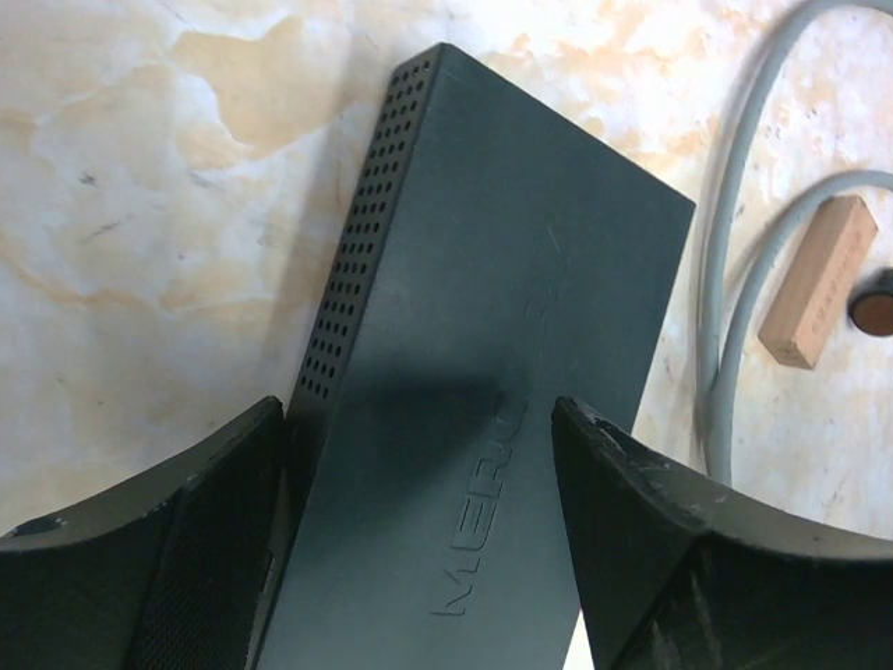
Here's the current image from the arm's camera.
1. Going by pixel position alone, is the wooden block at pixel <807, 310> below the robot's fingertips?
No
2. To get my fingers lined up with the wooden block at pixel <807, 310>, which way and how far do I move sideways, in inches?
Right 6.3 in
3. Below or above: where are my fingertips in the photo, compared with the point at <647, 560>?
Above
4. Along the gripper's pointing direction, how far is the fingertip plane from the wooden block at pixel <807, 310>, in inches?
3.4 in
